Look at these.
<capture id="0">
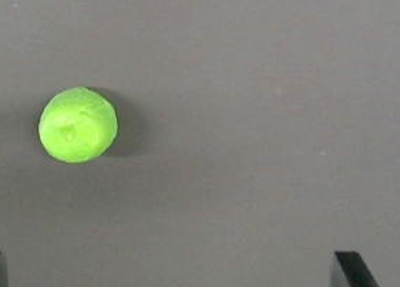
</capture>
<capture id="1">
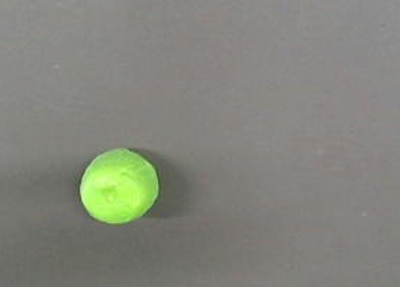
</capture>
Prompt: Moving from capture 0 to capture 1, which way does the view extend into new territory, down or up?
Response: up

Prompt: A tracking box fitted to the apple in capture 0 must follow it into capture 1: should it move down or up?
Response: down

